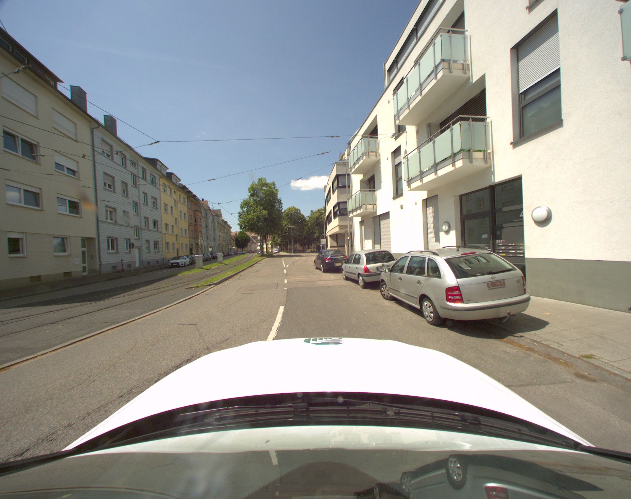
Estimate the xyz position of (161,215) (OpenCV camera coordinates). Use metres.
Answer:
(-23.66, -4.81, 35.16)

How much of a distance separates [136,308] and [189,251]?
47.1 m

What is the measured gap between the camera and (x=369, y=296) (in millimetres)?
7613

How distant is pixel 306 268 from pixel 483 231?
13276mm

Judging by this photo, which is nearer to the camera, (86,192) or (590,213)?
(590,213)

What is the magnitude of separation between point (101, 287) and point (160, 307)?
32.0 feet

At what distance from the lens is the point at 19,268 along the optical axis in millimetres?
13975

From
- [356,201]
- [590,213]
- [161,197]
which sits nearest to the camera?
[590,213]

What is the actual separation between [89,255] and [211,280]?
16.0 meters

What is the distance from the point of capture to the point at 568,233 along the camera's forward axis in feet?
17.0

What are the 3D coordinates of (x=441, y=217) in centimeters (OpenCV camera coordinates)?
(473, -119, 919)

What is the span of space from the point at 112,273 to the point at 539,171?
2999cm

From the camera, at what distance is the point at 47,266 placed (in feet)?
52.1

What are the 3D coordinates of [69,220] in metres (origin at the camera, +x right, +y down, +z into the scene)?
(-18.97, -2.04, 17.90)

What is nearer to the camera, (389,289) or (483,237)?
(389,289)

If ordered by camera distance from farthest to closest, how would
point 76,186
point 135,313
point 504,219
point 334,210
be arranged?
point 334,210 > point 76,186 > point 504,219 > point 135,313

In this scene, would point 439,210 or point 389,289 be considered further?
point 439,210

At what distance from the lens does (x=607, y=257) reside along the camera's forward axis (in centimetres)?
455

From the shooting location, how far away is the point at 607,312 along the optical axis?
4.47m

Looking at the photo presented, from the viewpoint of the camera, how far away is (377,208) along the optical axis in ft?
49.9

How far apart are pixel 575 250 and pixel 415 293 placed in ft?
11.6

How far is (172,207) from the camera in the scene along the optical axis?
40400 millimetres

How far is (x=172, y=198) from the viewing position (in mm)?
40565
